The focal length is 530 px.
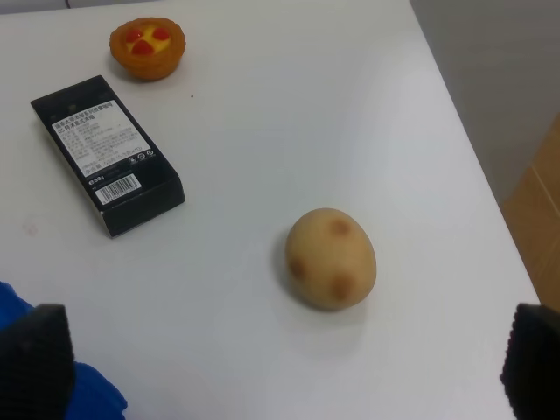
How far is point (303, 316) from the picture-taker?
0.394 metres

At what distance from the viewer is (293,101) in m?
0.518

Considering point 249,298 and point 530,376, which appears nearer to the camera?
point 530,376

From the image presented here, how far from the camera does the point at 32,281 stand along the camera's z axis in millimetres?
409

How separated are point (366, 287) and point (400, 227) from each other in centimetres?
8.7

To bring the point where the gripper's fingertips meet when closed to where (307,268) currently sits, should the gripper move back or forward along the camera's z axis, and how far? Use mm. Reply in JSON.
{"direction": "forward", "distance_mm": 250}

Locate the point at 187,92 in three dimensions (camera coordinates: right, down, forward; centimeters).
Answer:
(-9.2, -11.6, 52.2)

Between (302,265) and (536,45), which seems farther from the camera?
(536,45)

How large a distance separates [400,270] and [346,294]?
70mm

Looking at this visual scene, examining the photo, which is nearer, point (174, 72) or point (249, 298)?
point (249, 298)

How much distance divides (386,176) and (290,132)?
97 millimetres

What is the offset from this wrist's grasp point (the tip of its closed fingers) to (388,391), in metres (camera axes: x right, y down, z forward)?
(0.069, 0.093, 0.244)

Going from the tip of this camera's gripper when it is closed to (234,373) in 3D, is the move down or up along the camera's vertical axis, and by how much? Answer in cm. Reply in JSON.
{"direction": "down", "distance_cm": 8.3}

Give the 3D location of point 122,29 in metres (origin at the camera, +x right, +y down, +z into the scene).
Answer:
(-0.153, -0.175, 0.519)

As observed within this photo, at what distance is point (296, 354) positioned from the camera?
378 mm

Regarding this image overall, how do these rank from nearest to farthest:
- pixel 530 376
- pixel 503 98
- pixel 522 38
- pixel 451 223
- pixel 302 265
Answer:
pixel 530 376, pixel 302 265, pixel 451 223, pixel 522 38, pixel 503 98

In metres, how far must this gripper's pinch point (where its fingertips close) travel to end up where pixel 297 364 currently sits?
0.265

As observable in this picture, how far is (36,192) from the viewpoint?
456 mm

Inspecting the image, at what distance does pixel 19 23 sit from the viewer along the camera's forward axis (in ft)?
1.894

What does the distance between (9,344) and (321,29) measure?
539 mm

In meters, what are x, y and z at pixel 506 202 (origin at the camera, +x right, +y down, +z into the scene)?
(0.549, -0.020, 1.317)

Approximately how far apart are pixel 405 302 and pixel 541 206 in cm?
106.7

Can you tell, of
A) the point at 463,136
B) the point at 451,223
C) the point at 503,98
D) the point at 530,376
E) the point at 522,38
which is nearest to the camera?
the point at 530,376

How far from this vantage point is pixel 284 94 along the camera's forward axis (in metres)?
0.522

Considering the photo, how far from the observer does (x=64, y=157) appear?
0.432 meters

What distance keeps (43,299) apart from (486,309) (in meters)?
0.329

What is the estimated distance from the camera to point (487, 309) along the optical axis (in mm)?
398
